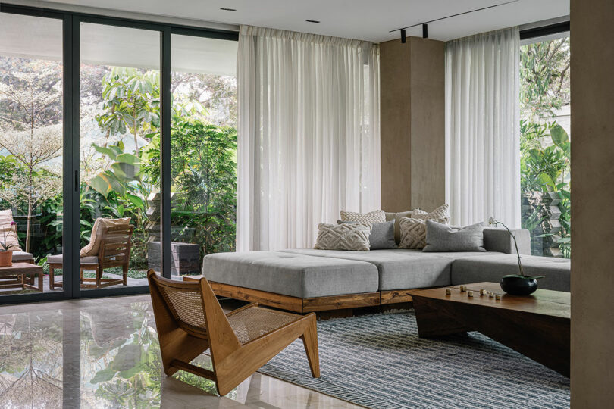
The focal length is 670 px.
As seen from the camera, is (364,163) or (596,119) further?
(364,163)

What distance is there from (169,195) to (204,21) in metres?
1.81

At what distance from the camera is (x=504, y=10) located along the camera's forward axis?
6.23m

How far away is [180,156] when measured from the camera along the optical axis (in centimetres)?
674

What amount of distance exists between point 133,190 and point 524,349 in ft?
13.6

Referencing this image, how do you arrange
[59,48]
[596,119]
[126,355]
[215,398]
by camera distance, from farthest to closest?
[59,48] → [126,355] → [215,398] → [596,119]

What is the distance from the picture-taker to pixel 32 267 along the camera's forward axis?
19.7 ft

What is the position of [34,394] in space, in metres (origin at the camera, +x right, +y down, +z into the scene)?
(-1.28, 0.89, 3.14)

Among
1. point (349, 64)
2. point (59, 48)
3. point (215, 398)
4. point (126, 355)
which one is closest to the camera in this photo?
point (215, 398)

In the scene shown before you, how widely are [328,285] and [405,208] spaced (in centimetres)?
264

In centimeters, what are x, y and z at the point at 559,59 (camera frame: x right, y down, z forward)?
(263, -151, 695)

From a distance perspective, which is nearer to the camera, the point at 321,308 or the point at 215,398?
the point at 215,398

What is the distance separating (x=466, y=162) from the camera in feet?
24.0

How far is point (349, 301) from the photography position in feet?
16.5

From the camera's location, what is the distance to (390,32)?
23.3ft

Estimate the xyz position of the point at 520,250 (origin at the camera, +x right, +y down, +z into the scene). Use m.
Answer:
(1.94, 0.42, 6.08)

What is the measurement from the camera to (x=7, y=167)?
19.3 feet

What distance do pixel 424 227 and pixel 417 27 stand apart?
2107 millimetres

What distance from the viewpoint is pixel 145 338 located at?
4.39 metres

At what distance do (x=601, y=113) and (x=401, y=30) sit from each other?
15.8 ft

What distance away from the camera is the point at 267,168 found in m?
6.98

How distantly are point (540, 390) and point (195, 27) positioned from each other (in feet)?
16.6

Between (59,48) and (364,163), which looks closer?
(59,48)
